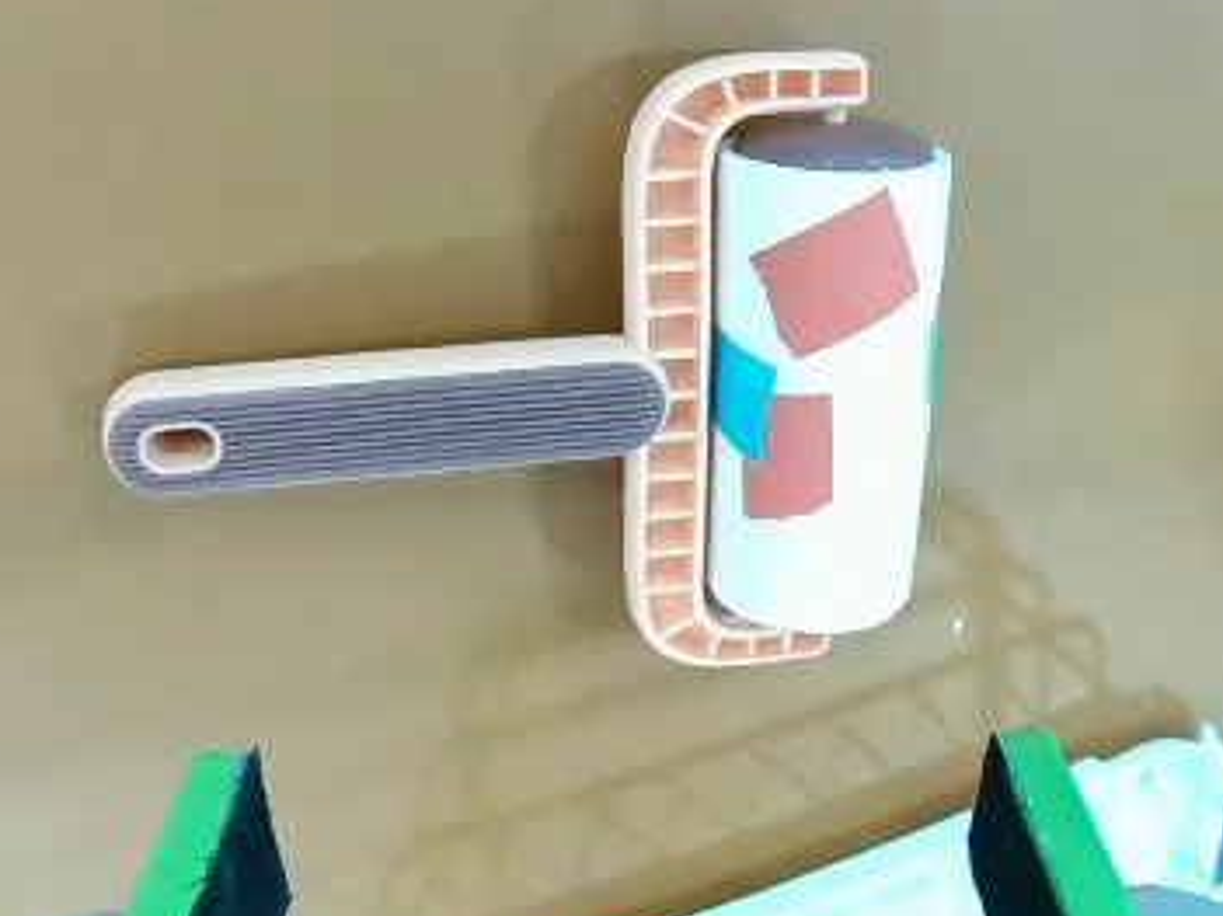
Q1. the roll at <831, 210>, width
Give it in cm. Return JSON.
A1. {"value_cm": 4.5}

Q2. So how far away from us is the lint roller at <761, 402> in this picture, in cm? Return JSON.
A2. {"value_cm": 25.0}

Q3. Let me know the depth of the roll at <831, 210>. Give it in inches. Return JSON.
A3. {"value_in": 8.9}

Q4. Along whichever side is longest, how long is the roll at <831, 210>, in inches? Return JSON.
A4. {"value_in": 4.2}

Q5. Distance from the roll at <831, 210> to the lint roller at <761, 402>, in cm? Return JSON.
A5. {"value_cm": 4.3}

